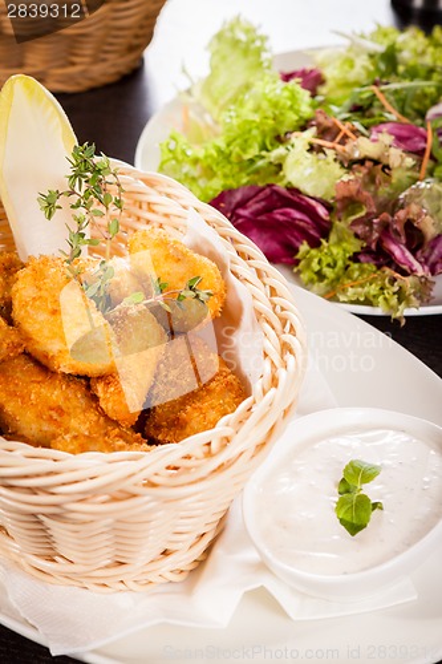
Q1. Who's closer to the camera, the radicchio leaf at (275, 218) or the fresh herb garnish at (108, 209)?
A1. Between the fresh herb garnish at (108, 209) and the radicchio leaf at (275, 218), the nearer to the camera turns out to be the fresh herb garnish.

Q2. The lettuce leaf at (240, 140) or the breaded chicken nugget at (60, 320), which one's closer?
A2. Looking at the breaded chicken nugget at (60, 320) and the lettuce leaf at (240, 140), what sits nearer the lens is the breaded chicken nugget.

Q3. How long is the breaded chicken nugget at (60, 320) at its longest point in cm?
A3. The estimated length of the breaded chicken nugget at (60, 320) is 5.0 centimetres.

